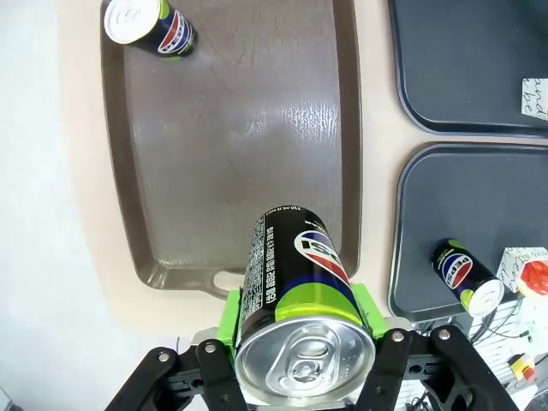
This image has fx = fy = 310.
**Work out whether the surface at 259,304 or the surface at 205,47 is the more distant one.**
the surface at 205,47

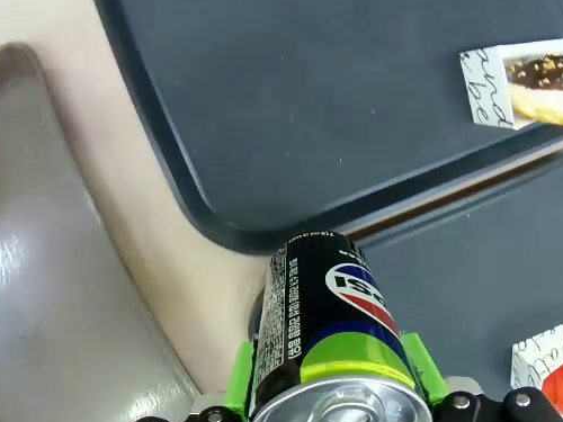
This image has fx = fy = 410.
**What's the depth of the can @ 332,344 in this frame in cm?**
about 10.3 centimeters

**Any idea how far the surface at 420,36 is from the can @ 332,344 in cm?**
about 22.4 centimeters

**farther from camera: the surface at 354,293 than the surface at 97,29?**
nope

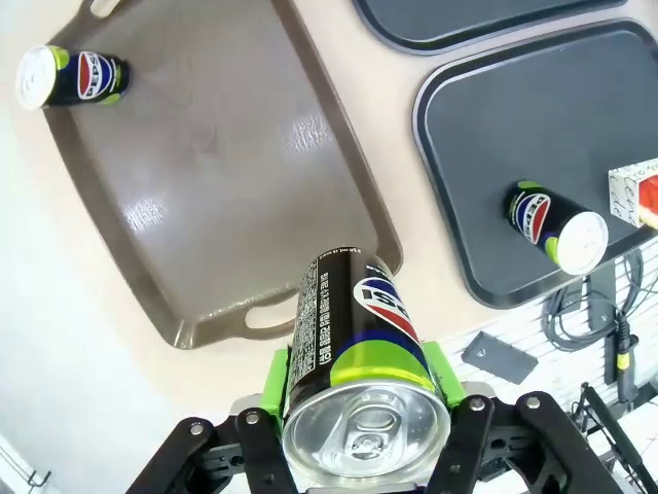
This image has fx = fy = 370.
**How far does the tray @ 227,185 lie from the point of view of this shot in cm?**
about 34.9 centimeters

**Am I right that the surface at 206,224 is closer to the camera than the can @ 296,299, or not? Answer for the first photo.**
nope

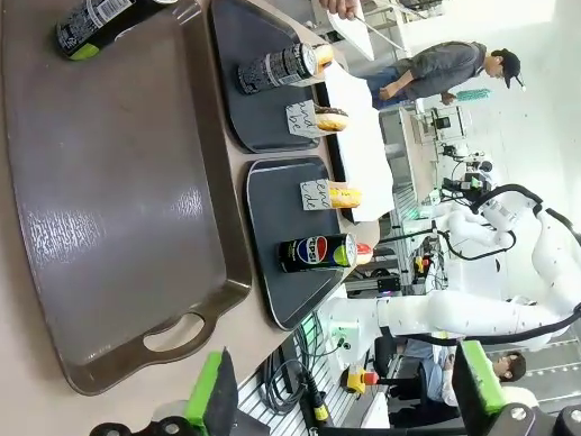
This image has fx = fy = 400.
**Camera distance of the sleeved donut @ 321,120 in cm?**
about 73.8 centimeters

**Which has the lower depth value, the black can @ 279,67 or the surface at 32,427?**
the surface at 32,427

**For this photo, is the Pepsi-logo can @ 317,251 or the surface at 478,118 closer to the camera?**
the Pepsi-logo can @ 317,251

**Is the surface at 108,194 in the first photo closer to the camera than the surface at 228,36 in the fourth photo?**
yep

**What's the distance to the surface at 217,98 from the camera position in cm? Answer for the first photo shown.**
about 32.2 centimeters

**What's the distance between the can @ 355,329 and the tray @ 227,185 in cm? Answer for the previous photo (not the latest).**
about 27.7 centimeters

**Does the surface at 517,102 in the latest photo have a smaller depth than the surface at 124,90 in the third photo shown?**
nope

